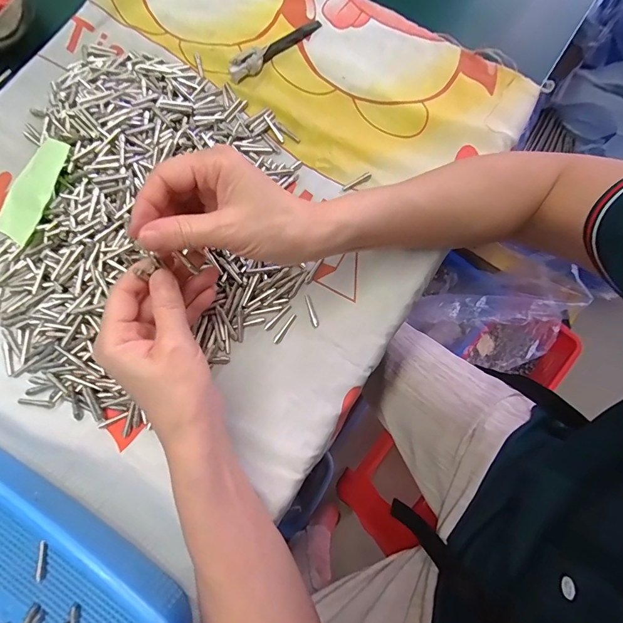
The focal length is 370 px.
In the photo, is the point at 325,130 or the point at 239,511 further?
the point at 325,130

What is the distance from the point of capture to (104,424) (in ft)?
0.981

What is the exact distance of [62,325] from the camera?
0.293 metres

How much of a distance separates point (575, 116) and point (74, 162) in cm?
101.2

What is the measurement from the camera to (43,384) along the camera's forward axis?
1.000ft

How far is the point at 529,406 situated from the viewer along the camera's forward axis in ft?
1.531

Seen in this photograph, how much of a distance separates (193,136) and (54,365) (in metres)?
0.231

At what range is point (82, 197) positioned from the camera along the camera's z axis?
308mm

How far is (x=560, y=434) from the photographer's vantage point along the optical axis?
402mm

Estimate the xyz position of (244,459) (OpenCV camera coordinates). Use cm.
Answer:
(-5.2, 11.5, 28.5)

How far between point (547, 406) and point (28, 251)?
1.873 ft

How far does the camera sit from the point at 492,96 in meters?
0.343

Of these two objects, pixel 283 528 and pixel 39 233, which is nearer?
pixel 39 233

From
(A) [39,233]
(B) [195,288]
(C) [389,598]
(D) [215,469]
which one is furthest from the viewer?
(C) [389,598]

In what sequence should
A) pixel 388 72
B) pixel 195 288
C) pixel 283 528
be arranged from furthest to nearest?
pixel 283 528, pixel 388 72, pixel 195 288

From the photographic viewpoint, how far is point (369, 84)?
1.149 feet

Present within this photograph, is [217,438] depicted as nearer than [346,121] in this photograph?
Yes

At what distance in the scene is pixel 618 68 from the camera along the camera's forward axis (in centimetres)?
74.7

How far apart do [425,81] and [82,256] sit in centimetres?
34.7

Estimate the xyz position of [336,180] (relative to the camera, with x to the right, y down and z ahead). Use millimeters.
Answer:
(23, -120, 337)

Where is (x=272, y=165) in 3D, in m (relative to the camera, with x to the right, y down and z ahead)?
(-0.036, -0.135, 0.338)

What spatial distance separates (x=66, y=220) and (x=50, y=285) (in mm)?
57

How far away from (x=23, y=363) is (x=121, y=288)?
16.8 centimetres
